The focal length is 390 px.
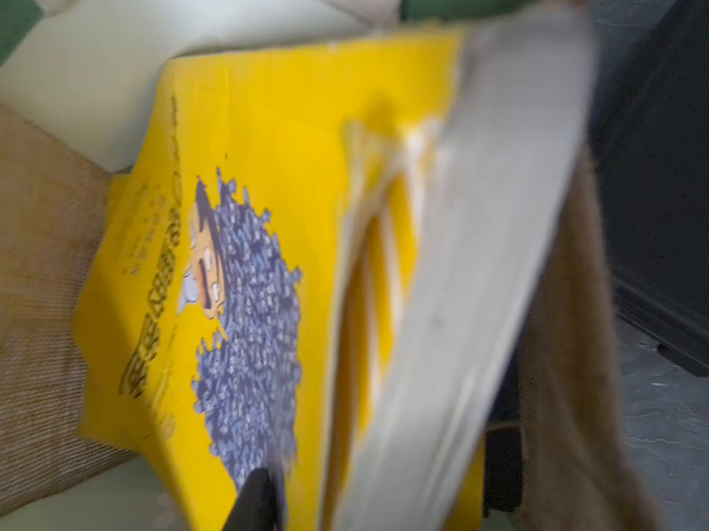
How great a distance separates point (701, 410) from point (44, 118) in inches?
16.56

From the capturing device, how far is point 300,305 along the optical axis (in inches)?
3.22

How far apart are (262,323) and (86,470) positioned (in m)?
0.172

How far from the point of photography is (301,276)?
0.268ft

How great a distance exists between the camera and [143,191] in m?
0.184

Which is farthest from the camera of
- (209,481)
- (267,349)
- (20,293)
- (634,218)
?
(634,218)

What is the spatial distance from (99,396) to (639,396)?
13.32 inches

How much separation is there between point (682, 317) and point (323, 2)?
0.235 meters

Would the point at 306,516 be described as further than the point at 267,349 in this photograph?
No

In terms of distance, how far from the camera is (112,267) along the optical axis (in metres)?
0.193

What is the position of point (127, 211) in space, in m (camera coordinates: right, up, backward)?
(-0.120, 0.027, -0.194)

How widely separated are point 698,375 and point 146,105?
36.1 centimetres

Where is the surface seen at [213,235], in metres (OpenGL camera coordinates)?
(-0.048, 0.009, -0.128)

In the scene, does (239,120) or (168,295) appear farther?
(168,295)

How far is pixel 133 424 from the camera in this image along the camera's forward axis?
0.569 ft

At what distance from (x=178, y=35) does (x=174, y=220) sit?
68 millimetres

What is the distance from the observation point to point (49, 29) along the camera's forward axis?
0.143m

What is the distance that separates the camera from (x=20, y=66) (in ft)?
0.493

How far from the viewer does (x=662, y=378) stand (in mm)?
285

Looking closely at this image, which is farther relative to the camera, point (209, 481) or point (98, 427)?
point (98, 427)

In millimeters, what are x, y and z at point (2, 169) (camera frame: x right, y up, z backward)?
(-160, 41, -162)

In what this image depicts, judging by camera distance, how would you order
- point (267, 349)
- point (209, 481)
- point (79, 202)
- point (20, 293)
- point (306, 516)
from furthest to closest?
point (79, 202), point (20, 293), point (209, 481), point (267, 349), point (306, 516)

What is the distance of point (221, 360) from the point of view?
0.123 metres
